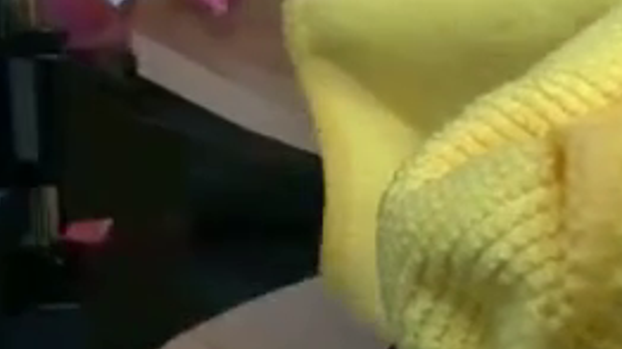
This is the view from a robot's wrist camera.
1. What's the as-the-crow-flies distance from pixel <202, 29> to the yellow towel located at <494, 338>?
~214 mm
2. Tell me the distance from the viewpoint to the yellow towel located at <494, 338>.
~78 mm
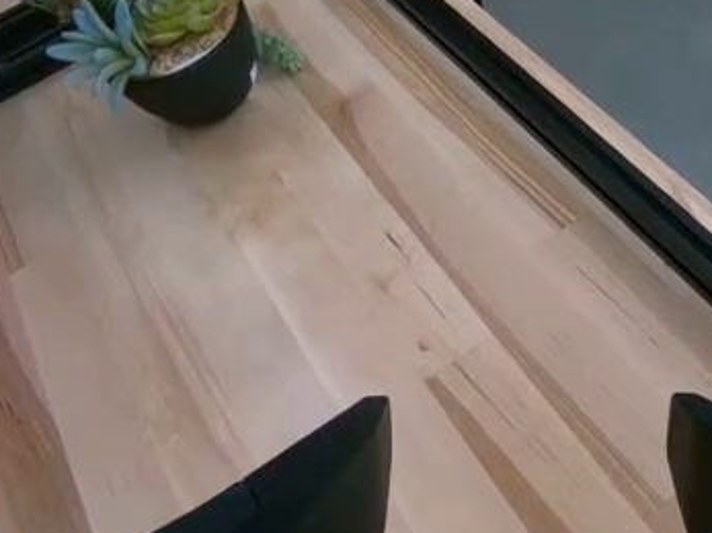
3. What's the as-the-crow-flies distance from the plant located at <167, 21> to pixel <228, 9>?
~39 mm
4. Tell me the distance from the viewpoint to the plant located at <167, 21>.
~437 mm
